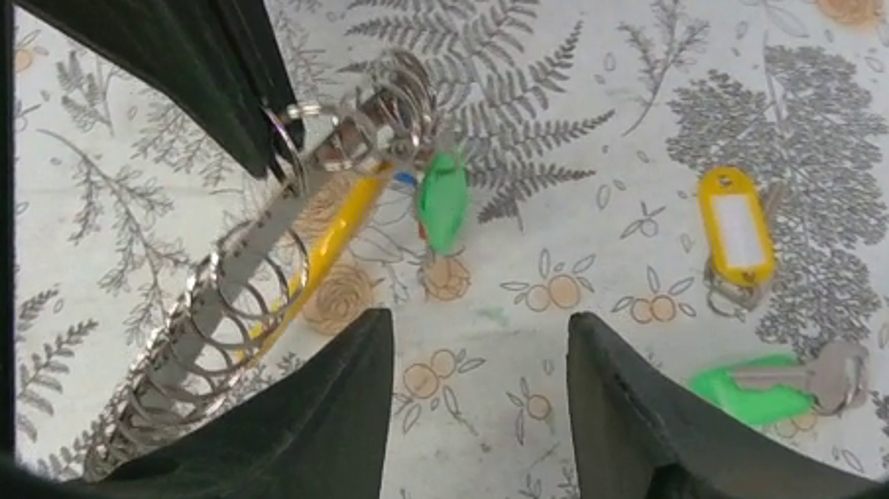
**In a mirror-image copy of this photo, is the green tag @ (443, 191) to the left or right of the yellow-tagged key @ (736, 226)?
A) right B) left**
A

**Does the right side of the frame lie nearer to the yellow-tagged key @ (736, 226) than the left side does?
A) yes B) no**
A

